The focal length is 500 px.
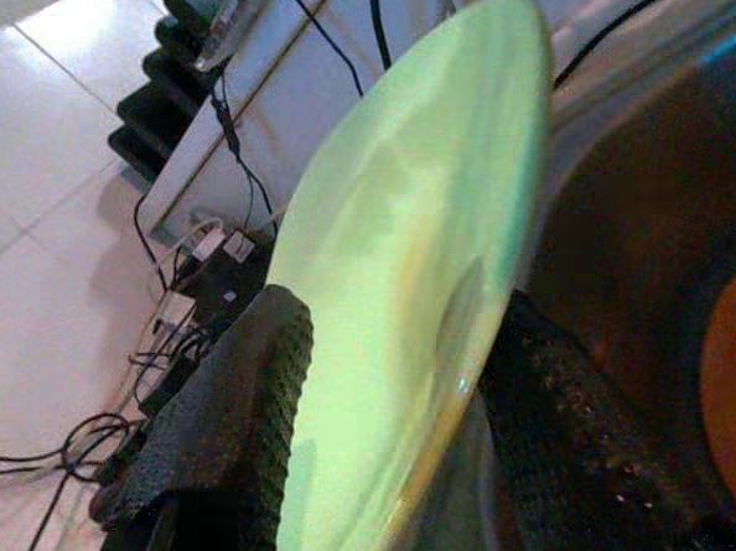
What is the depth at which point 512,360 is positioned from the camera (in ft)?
0.257

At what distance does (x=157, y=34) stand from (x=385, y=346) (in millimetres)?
608

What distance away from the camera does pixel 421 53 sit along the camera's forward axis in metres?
0.184

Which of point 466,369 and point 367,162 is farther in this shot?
point 367,162

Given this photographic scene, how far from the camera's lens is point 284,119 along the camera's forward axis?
1.812ft

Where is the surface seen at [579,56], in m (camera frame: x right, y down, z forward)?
(0.169, -0.176, 0.398)

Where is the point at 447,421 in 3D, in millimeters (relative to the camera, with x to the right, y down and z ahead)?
(12, 22, 75)

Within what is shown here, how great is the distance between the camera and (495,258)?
2.97 inches

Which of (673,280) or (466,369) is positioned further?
(673,280)

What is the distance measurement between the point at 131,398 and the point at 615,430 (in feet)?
2.615

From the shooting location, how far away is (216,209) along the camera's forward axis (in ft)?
2.429

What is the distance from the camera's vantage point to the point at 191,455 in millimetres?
60

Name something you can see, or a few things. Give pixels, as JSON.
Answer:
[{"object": "green plate", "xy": [419, 323]}]

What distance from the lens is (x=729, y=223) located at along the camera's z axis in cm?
32.9

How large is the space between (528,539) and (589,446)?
0.019m

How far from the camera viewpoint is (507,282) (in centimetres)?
7.5

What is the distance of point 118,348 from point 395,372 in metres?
0.720
